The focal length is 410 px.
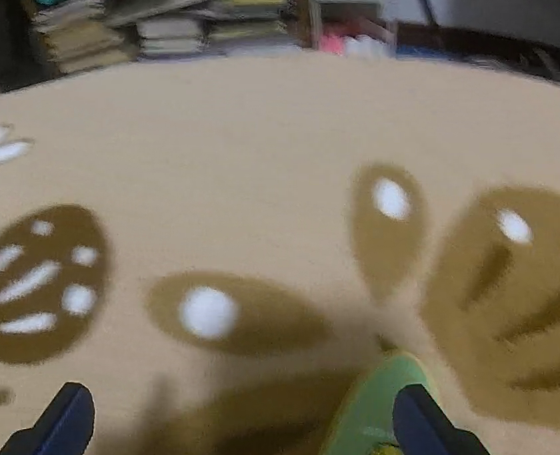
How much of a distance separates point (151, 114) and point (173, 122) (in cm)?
2.6

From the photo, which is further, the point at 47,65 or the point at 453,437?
the point at 47,65

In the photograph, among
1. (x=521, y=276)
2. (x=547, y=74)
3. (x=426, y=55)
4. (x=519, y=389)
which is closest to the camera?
(x=519, y=389)

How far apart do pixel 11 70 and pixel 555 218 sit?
126.6 centimetres

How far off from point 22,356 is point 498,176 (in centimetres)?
31.2

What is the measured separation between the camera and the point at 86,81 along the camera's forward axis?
1.216 ft

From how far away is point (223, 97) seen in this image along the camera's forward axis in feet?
1.039

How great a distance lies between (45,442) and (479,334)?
0.188 meters

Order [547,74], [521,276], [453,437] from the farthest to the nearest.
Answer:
1. [547,74]
2. [521,276]
3. [453,437]

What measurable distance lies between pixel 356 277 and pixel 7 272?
21.3cm

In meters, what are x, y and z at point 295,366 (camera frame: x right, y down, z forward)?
(0.008, 0.064, 0.183)

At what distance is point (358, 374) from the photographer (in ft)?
0.583

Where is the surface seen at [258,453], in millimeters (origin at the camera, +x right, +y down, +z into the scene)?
(-8, 97, 159)

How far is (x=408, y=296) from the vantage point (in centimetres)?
19.9

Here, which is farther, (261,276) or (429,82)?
(429,82)

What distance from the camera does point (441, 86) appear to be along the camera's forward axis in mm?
316

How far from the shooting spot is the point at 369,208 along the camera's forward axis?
0.767 ft

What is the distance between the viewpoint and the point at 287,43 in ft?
3.200

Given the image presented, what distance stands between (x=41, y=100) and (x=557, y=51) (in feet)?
4.809

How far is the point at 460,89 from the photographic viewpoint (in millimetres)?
312

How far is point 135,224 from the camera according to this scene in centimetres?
23.8

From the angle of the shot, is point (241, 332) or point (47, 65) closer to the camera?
point (241, 332)

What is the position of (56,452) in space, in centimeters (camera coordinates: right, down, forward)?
(-5.2, 5.2, 7.5)
